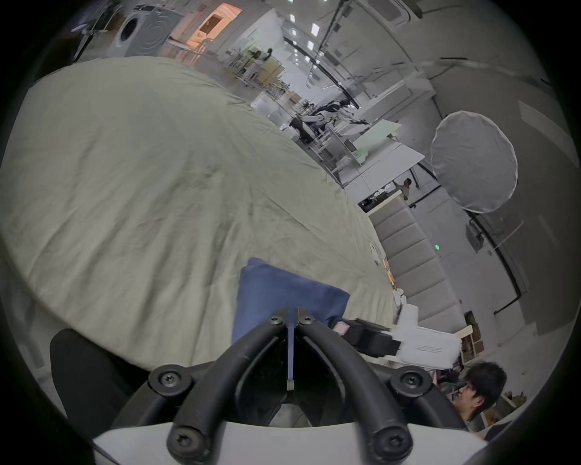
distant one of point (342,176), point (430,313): point (342,176)
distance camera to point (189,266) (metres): 0.19
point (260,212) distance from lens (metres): 0.36
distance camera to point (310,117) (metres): 3.44
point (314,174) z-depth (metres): 0.86
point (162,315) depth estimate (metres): 0.14
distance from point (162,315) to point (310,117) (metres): 4.37
